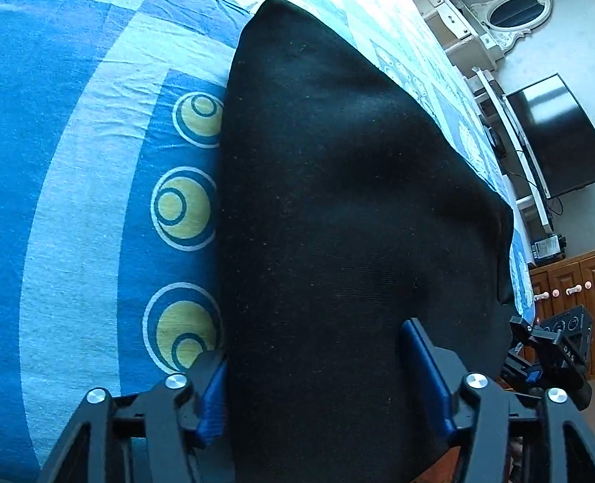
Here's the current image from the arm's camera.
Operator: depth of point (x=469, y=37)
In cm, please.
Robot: 152.6 centimetres.
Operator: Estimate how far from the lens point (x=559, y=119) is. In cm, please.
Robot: 116.0 centimetres.
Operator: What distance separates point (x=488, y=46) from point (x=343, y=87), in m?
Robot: 2.602 metres.
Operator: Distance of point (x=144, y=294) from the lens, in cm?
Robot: 9.5 centimetres.
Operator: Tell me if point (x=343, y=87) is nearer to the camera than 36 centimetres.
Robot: Yes.
